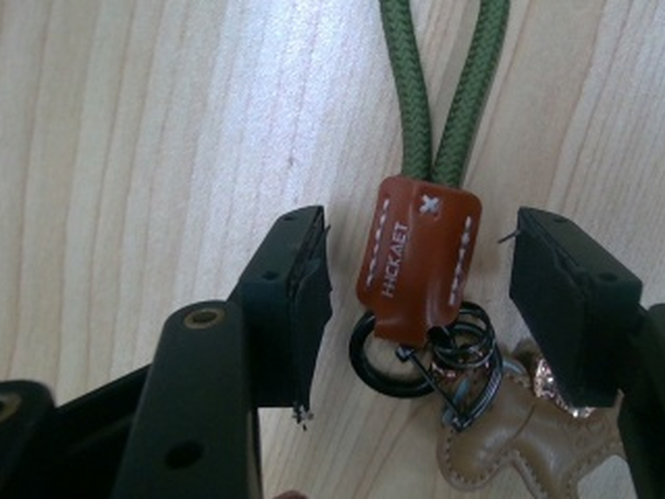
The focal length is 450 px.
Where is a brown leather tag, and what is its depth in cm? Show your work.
Location: (427, 213)
Edges: (398, 341), (434, 185)
Apparent size = sqrt((434 - 398)**2 + (341 - 185)**2) = 160 px
Physical size ~ 3.9 cm
Depth = focal length * physical size / apparent size = 450 * 3.9 / 160 = 11.0 cm
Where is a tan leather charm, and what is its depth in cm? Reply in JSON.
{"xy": [526, 435], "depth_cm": 11.4}
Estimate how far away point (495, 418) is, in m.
0.113
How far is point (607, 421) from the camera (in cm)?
11.5
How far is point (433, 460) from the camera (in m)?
0.129
